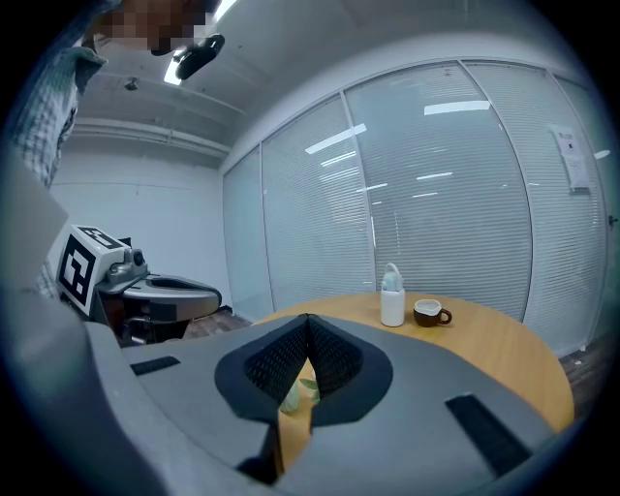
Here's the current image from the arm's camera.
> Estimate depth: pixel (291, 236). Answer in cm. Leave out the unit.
131.1
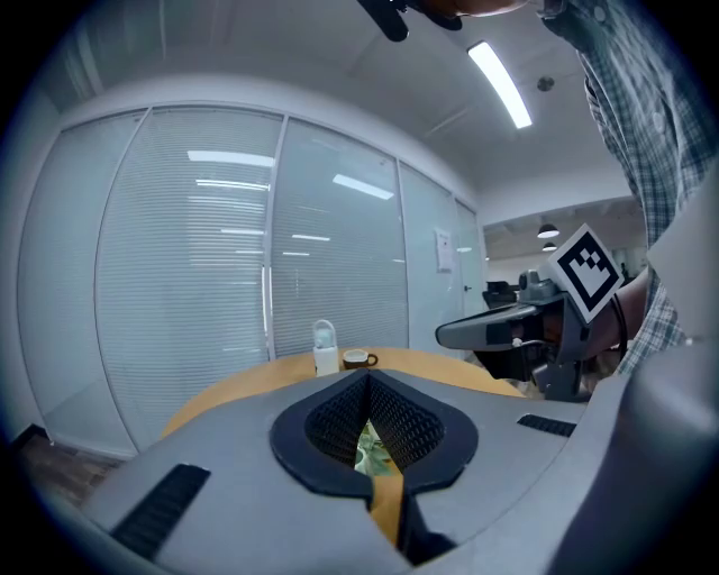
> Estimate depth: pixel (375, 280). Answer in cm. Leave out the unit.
123.9
